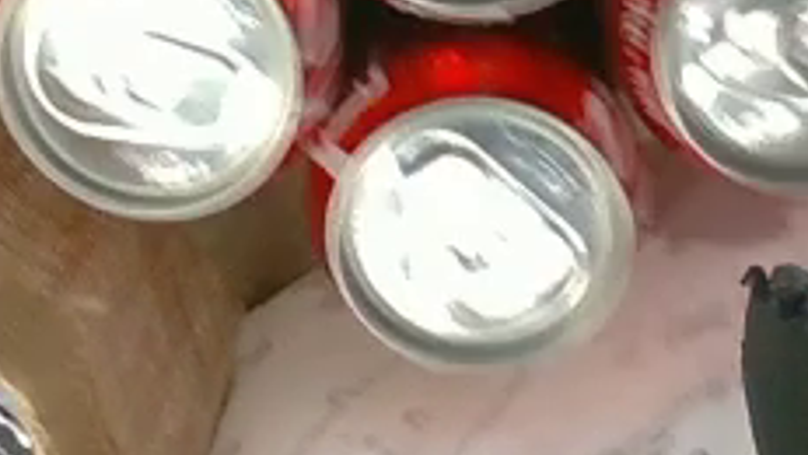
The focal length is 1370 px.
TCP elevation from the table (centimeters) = 20.6
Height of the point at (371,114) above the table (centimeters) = 10.8
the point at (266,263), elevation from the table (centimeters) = 0.0
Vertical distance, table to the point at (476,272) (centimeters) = 11.4
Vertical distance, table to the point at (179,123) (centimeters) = 11.5
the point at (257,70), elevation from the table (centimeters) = 11.5
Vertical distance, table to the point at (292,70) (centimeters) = 11.5
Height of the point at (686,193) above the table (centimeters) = 6.4
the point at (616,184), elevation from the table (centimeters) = 11.6
